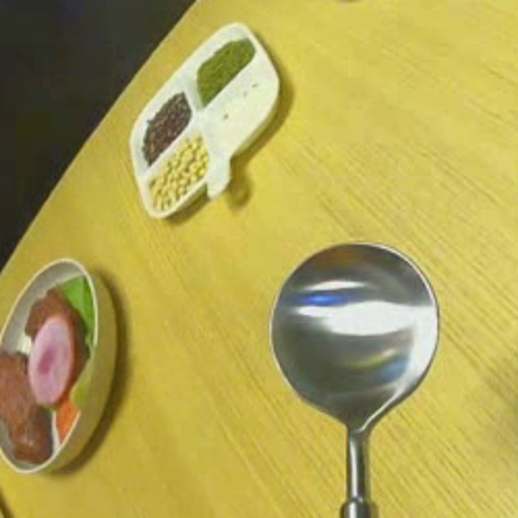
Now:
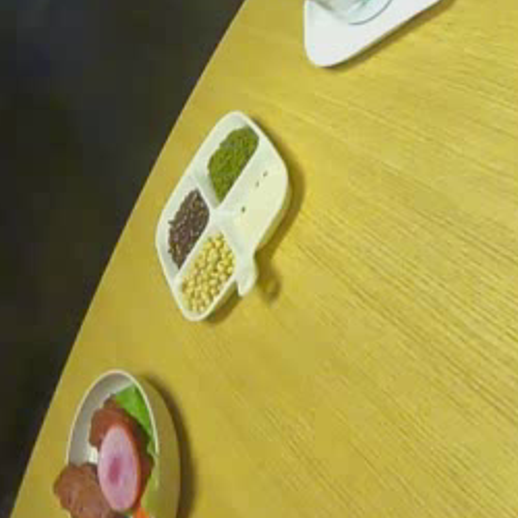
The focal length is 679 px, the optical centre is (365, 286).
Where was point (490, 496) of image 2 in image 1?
[428, 427]
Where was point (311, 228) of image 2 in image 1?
[292, 142]
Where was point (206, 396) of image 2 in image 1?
[154, 295]
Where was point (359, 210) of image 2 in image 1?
[344, 130]
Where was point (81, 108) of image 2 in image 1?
[83, 1]
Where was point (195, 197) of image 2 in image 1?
[180, 99]
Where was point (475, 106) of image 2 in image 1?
[479, 51]
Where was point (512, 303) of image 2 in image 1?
[481, 236]
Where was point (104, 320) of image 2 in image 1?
[63, 209]
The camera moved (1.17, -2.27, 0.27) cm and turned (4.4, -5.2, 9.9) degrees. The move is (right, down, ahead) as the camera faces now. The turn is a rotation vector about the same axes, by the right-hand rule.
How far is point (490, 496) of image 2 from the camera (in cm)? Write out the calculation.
In image 1: (428, 427)
Lens distortion: too large to triangulate
Depth by eye ≈ 28.1 cm
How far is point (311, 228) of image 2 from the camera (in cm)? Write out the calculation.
In image 1: (292, 142)
Lens distortion: too large to triangulate
Depth by eye ≈ 43.2 cm
